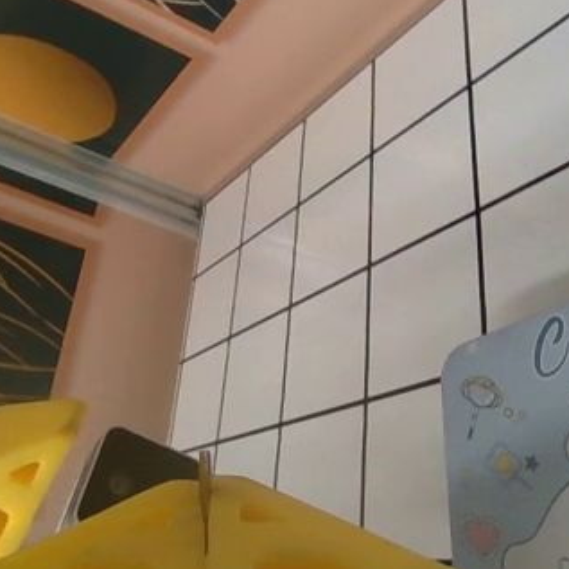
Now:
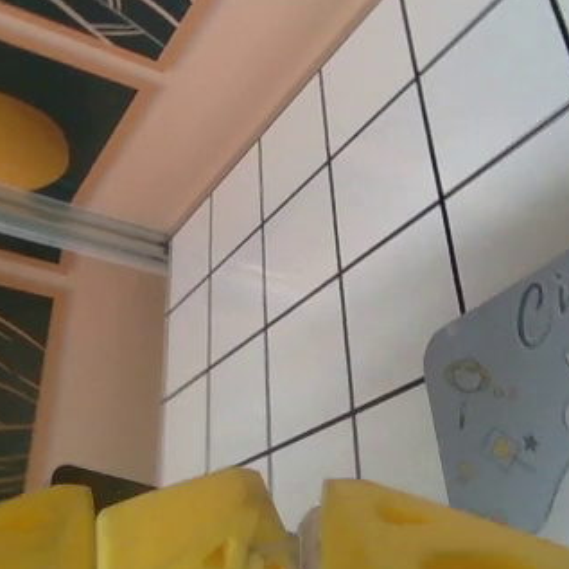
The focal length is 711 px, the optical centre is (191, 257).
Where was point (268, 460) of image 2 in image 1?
[278, 433]
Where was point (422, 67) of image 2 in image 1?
[476, 76]
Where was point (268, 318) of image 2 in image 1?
[293, 298]
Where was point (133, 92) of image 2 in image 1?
[186, 60]
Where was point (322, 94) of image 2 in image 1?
[372, 84]
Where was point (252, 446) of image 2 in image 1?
[263, 417]
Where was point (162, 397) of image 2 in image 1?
[181, 358]
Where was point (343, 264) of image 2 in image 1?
[373, 258]
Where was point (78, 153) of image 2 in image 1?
[124, 112]
